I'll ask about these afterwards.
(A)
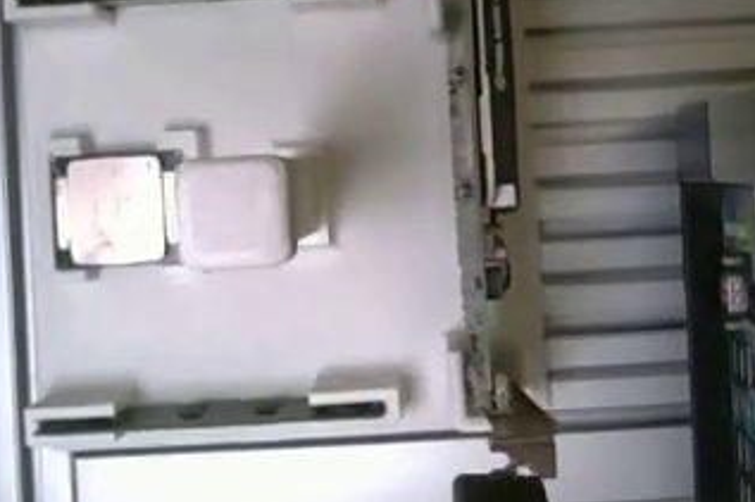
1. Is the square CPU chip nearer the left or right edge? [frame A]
left
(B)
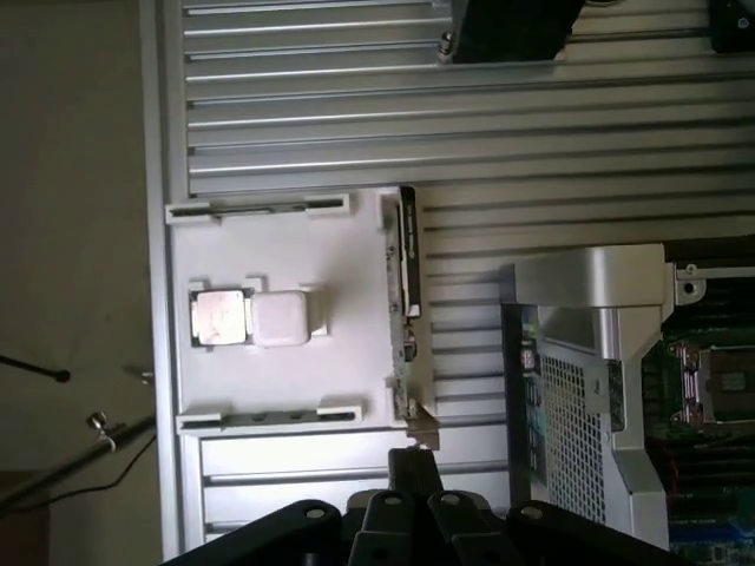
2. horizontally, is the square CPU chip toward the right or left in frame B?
left
